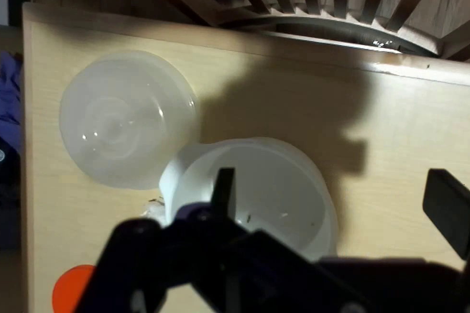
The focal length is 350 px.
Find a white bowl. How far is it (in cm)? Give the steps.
Pixel: (128, 113)
Endpoints: (82, 169), (172, 66)
Size in the image = √((172 − 82)² + (169 − 66)²) = 137 px
Physical size ≈ 18.7 cm
Distance from the camera = focal length × physical size / size in the image = 350 × 18.7 / 137 = 47.8 cm
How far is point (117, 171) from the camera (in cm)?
47.2
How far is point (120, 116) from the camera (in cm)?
45.7
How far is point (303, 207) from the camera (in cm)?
48.2
